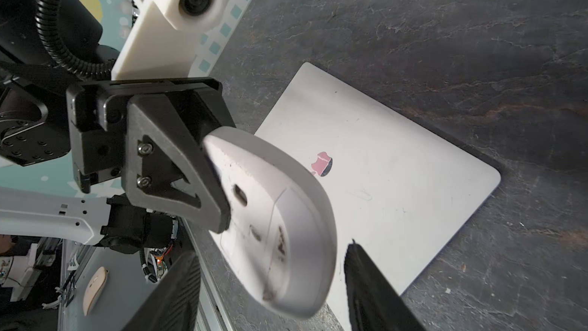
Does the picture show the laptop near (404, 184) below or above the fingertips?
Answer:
above
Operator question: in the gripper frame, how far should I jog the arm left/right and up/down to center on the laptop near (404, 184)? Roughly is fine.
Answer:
154 millimetres right; 93 millimetres down
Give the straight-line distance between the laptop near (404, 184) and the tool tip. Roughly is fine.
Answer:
246 millimetres
